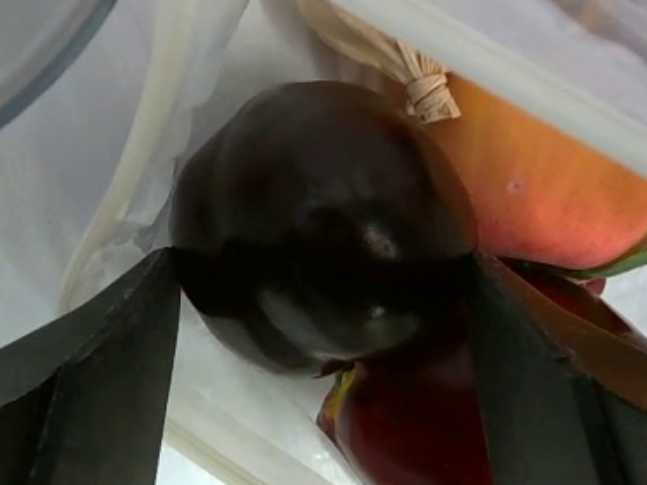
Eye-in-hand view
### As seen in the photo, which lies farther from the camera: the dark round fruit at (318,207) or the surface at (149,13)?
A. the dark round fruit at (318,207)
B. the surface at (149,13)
B

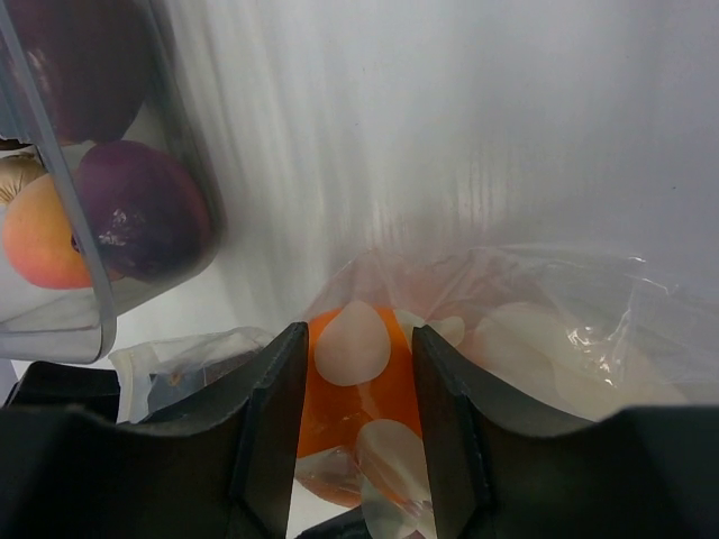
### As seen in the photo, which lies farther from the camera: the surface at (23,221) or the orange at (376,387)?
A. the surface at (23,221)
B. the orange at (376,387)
A

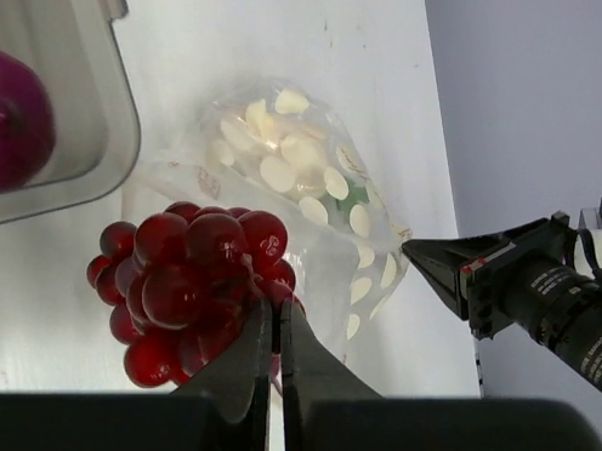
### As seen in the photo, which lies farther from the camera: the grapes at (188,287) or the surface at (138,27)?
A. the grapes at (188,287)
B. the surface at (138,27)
B

